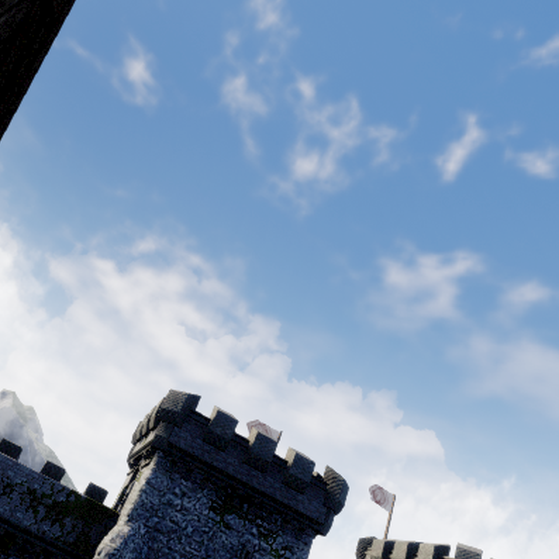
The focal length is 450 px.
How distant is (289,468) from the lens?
960 inches

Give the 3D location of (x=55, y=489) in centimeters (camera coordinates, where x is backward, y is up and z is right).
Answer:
(-2177, -1116, -1191)

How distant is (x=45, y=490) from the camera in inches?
848

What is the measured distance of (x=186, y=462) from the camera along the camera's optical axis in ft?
75.0

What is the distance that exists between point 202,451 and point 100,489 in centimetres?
878

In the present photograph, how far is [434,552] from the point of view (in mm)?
28915

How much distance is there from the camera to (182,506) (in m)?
21.9

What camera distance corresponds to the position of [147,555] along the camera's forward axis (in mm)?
20138

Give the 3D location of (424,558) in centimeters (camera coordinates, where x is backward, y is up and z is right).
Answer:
(-2917, -1820, 920)

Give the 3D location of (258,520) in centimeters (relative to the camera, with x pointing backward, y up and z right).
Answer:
(-2324, -1300, -124)

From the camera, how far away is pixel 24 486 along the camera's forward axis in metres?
21.2

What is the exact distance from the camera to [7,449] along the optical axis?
82.0ft

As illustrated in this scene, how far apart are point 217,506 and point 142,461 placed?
6.03 metres

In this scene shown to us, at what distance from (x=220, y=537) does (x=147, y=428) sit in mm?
8139

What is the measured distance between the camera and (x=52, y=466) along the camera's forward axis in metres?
25.7
